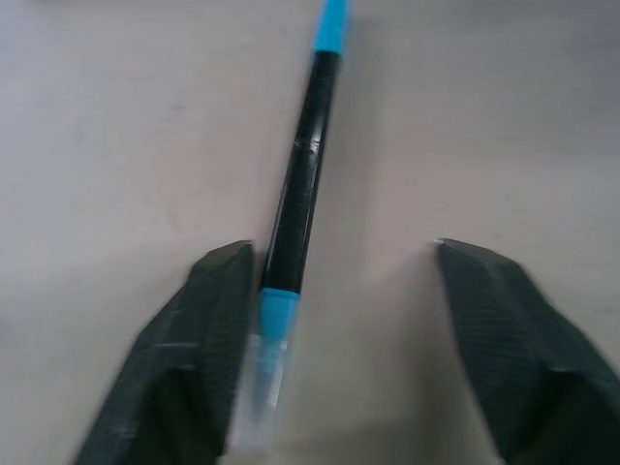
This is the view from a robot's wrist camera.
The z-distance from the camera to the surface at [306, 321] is 9.6cm.
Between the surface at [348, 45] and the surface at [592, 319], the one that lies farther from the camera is the surface at [348, 45].
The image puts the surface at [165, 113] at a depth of 12.7cm.
